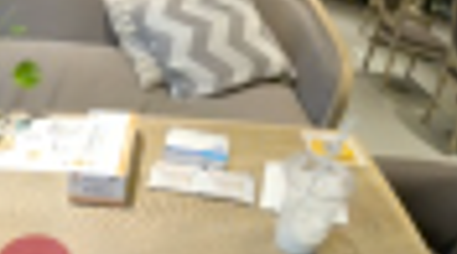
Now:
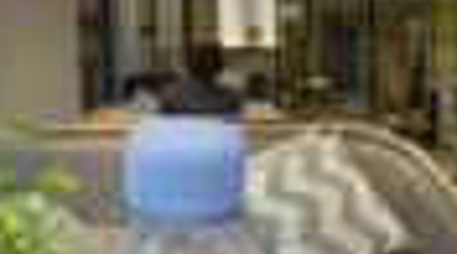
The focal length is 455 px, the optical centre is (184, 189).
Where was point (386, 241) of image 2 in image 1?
[267, 66]
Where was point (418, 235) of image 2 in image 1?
[299, 66]
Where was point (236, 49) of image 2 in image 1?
out of view
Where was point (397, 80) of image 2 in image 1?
out of view
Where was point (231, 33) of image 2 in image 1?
out of view
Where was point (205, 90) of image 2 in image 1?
out of view
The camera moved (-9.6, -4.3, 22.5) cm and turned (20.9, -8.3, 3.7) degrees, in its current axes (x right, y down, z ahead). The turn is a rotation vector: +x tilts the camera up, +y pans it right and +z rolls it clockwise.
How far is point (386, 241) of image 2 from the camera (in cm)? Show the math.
In image 1: (267, 66)
Lens distortion: too large to triangulate
Depth ≈ 113.7 cm
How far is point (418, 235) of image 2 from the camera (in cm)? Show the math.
In image 1: (299, 66)
Lens distortion: too large to triangulate
Depth ≈ 115.8 cm
